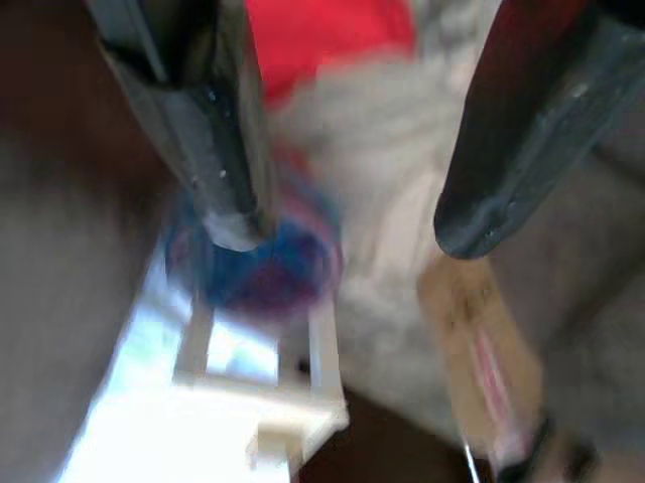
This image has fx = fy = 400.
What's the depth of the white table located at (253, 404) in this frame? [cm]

77

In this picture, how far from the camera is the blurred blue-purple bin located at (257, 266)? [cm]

76

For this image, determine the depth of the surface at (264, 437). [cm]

80

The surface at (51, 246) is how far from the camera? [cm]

23

